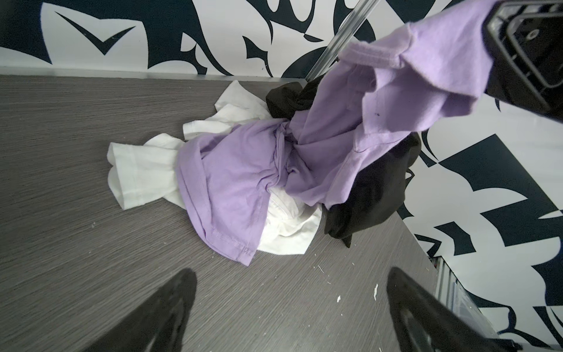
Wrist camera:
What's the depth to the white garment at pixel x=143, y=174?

roughly 25.4 cm

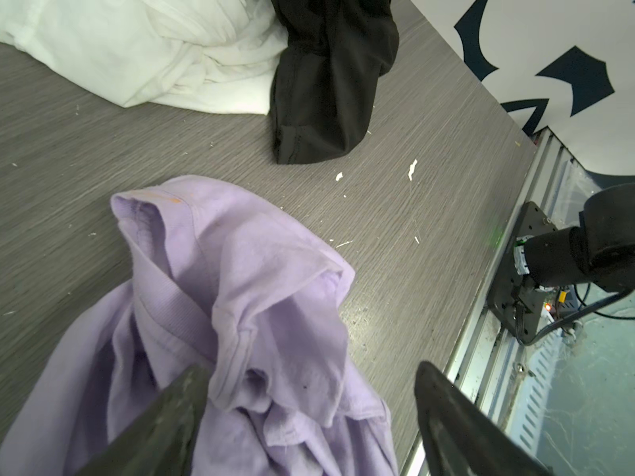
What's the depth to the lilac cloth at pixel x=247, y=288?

roughly 13.0 cm

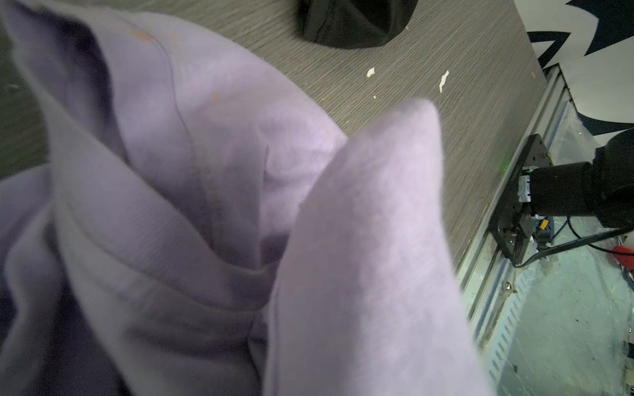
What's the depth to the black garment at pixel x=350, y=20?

roughly 16.7 cm

